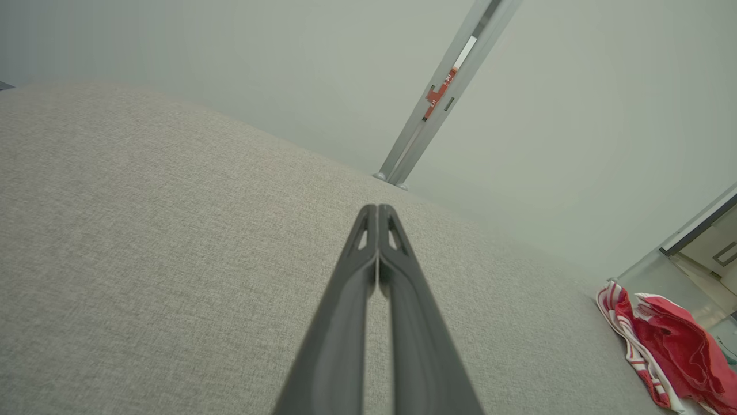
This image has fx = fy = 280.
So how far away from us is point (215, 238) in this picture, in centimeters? 22.5 centimeters
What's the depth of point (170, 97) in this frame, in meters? 0.376 meters
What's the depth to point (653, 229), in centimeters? 89.6 centimeters
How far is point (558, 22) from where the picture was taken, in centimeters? 58.0 centimeters
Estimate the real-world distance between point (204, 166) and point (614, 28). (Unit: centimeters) 83.7 centimeters
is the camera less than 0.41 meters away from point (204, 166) yes
